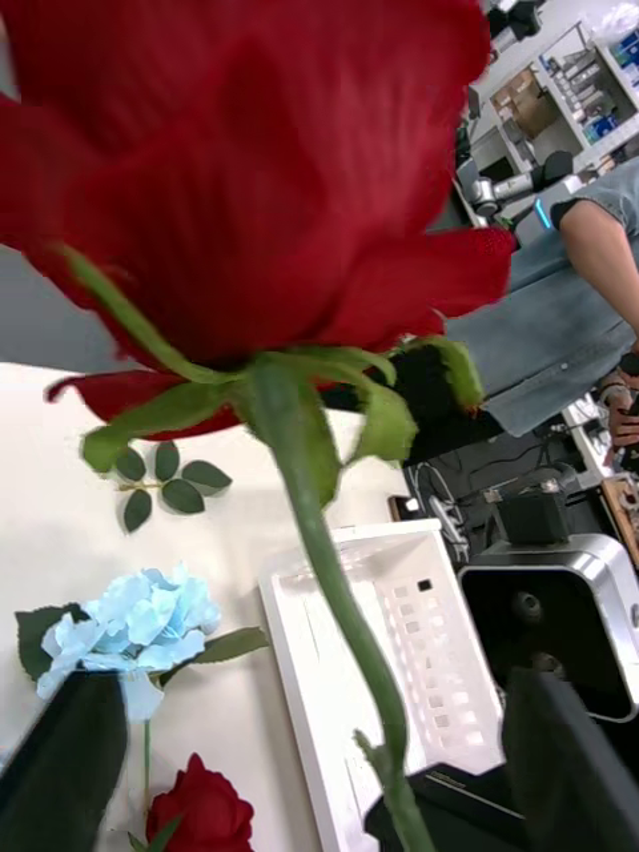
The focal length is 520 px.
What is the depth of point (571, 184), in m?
1.776
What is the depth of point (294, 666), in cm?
54.2
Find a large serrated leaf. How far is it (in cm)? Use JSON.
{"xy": [139, 507], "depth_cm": 52.5}
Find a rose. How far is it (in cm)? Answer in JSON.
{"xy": [209, 812], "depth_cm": 39.2}
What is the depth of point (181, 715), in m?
0.472
